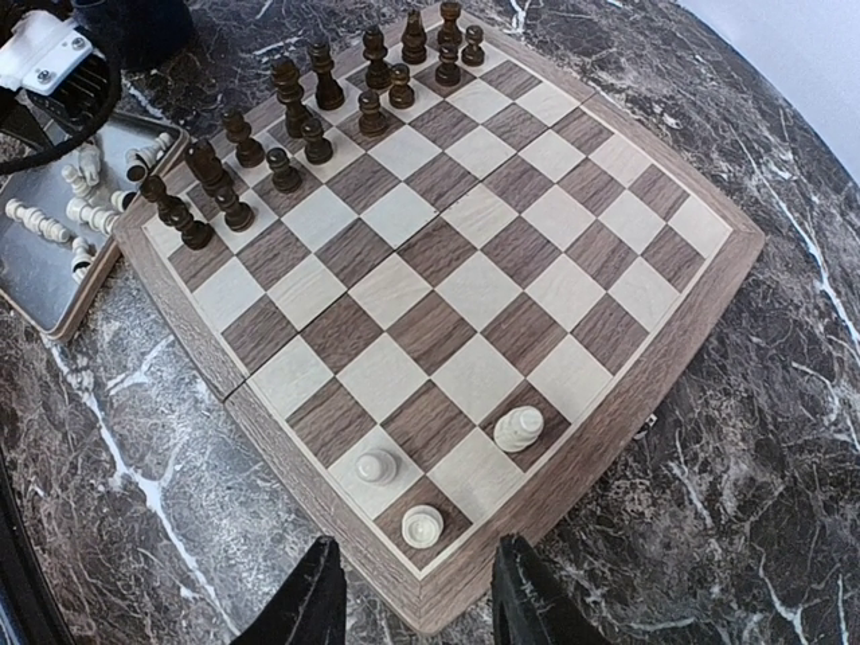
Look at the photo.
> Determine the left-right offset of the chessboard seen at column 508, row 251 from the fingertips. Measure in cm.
4.4 cm right or so.
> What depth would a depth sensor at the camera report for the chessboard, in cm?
Looks like 22.3 cm.
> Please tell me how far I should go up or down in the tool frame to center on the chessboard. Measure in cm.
A correction of 2.3 cm up.
